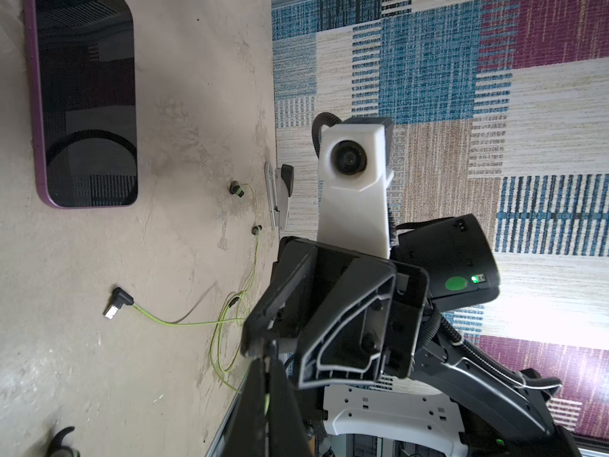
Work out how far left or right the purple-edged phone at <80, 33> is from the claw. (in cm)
left by 12.6 cm
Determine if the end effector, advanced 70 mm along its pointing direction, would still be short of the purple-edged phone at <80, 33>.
yes
